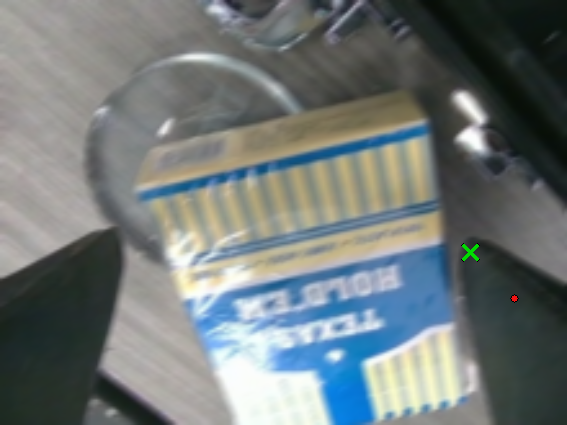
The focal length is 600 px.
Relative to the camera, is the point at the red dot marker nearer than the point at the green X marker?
yes
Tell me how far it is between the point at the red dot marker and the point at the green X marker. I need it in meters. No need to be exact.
Roughly 0.03 meters.
